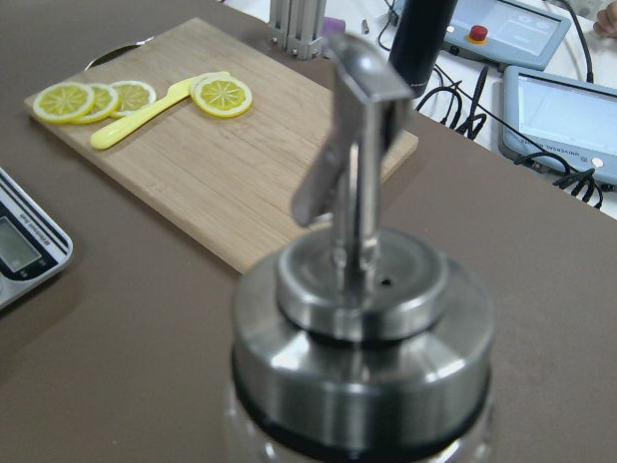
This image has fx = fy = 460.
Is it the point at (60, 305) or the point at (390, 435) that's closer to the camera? The point at (390, 435).
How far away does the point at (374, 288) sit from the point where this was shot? About 16.6 cm from the camera.
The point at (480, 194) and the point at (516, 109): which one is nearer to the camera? Pretty sure it's the point at (480, 194).
